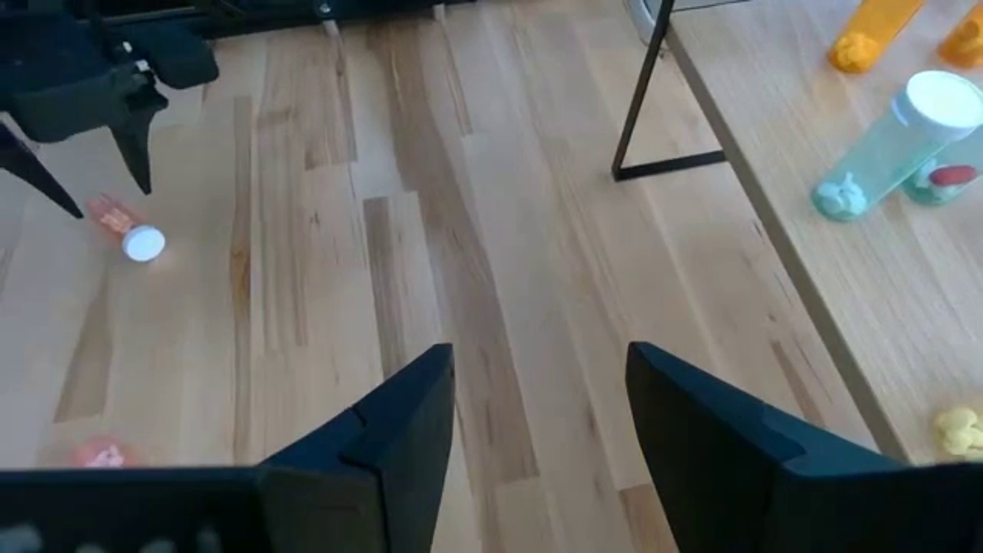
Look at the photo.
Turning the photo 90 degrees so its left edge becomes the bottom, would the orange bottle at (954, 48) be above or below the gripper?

Above.

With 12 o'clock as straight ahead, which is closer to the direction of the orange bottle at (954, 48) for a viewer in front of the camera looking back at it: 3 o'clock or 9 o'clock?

9 o'clock.

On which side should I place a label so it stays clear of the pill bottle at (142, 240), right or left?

Right.

